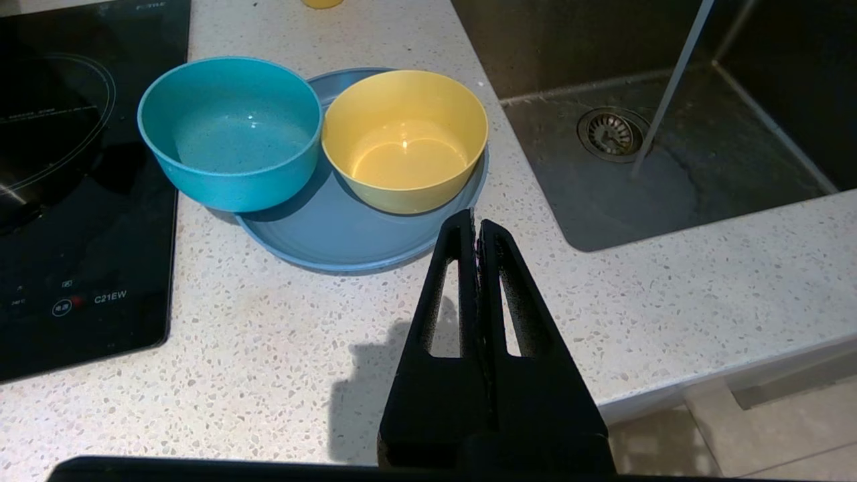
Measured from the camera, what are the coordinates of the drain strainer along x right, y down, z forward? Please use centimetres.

(27.6, -18.4, 66.3)

